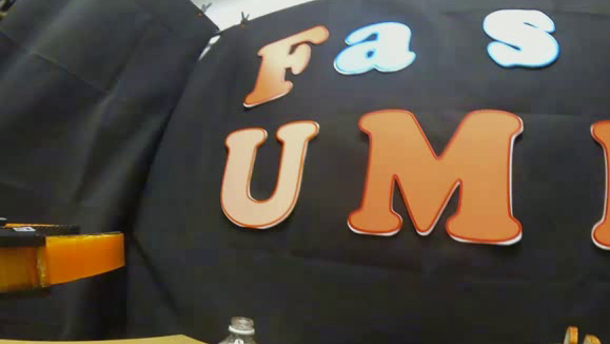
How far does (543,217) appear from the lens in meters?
0.488

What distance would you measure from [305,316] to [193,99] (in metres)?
0.893

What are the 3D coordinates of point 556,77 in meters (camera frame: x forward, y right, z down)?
(0.550, 0.524, -0.258)

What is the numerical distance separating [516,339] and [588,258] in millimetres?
219

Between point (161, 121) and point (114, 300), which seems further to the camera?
point (161, 121)

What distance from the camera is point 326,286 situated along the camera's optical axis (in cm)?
67.1

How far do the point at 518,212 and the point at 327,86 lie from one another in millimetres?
576

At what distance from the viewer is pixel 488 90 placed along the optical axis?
62.5 cm

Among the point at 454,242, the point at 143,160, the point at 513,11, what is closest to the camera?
the point at 454,242

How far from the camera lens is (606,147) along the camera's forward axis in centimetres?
44.6

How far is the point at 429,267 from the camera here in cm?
57.7

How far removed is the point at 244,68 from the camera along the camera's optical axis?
1.068 metres

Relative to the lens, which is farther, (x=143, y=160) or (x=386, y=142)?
(x=143, y=160)

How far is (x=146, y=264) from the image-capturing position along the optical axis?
95.4 centimetres

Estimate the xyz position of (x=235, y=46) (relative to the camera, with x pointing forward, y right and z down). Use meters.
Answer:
(1.166, -0.272, -0.533)

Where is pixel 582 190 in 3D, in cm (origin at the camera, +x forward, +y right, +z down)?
(45.7, 49.8, 1.9)

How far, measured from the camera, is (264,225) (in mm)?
767

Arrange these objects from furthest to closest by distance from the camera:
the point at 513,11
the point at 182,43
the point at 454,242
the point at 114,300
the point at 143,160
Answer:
the point at 182,43 > the point at 143,160 > the point at 114,300 > the point at 513,11 > the point at 454,242

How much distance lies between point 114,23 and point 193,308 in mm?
1176

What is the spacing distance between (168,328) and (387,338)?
25.45 inches

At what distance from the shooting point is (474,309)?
0.510 m

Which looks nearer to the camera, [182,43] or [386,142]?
[386,142]

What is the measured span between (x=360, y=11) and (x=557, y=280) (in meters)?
0.964
